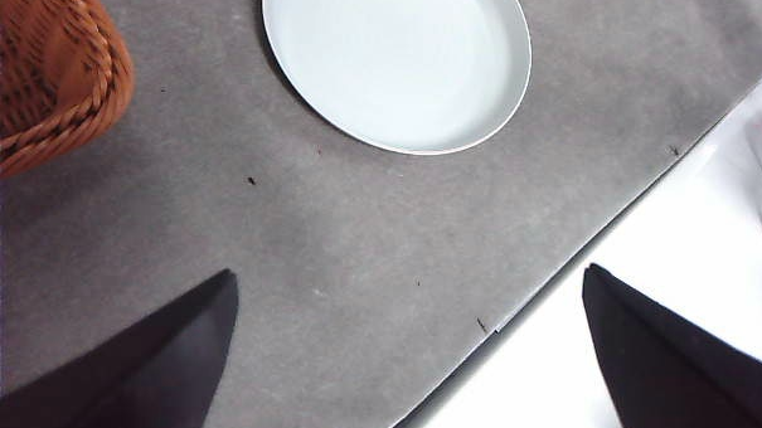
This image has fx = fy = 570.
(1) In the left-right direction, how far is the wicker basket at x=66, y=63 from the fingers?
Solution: 16.6 centimetres to the left to line up with the wicker basket at x=66, y=63.
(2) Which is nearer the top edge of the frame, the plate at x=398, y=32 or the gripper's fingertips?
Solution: The plate at x=398, y=32 is closer to the top edge than the gripper's fingertips.
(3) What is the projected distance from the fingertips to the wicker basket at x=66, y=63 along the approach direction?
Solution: That'd be 16.5 centimetres.
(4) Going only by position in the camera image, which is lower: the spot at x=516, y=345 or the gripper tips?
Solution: In the camera image, the spot at x=516, y=345 appears lower than the gripper tips.
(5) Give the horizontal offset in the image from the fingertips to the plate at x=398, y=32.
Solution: Maybe 1.1 centimetres to the left.
